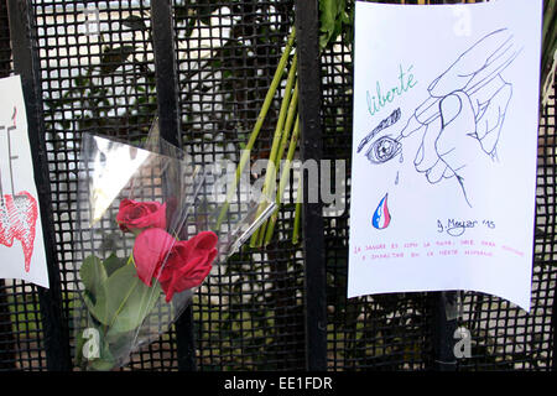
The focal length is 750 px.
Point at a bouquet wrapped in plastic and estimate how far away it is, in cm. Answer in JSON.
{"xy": [145, 244], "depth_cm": 74.4}
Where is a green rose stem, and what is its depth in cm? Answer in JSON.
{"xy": [256, 125], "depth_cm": 83.7}
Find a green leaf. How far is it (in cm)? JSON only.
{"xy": [125, 301], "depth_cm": 76.5}
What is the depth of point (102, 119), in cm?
88.7
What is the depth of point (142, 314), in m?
0.762
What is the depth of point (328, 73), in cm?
86.2
